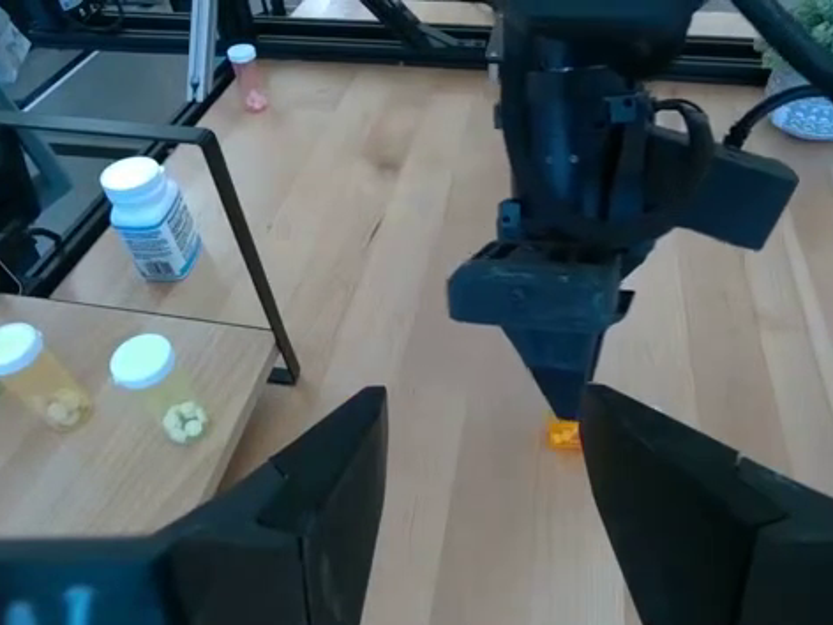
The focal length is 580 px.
Which direction should the white cap at pixel x=143, y=361 be pushed, away from the camera or toward the camera, so it ends up the same distance from the lens as the small translucent orange-pink bottle at pixel x=240, y=53? Answer: Away from the camera.
If you set aside whichever of the white cap at pixel x=143, y=361 and the small translucent orange-pink bottle at pixel x=240, y=53 is farther from the camera, is the small translucent orange-pink bottle at pixel x=240, y=53 what remains? Answer: No.
